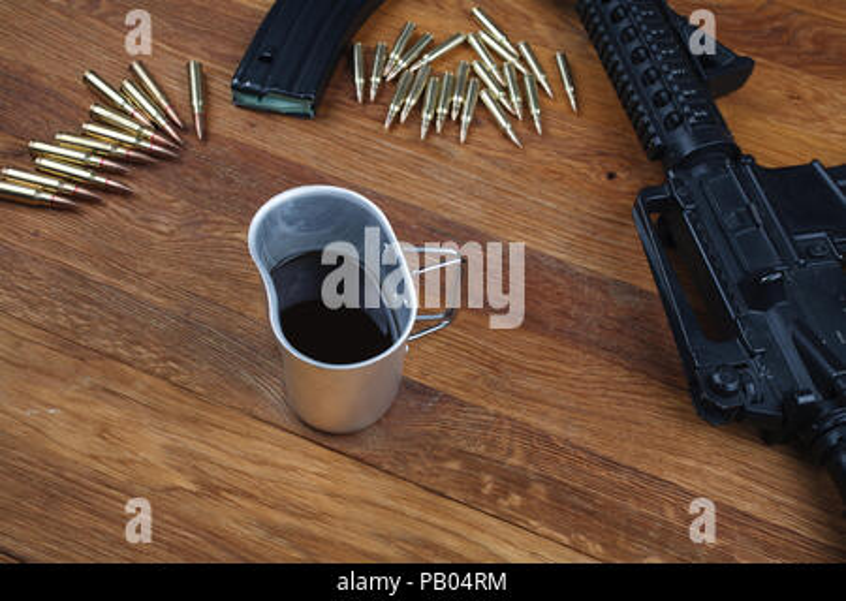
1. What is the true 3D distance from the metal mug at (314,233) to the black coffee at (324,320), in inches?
Approx. 2.3 inches
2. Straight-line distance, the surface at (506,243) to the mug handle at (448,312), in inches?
Approx. 3.4 inches
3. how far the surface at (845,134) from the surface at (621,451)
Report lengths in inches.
Approx. 13.9 inches
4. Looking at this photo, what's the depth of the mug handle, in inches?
Approx. 37.2 inches
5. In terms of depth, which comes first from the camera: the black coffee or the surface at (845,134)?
The black coffee
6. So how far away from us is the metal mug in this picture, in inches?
Approx. 33.7 inches
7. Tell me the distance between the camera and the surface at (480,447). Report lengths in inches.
Approx. 35.9 inches
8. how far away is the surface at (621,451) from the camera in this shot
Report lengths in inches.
Approx. 36.1 inches
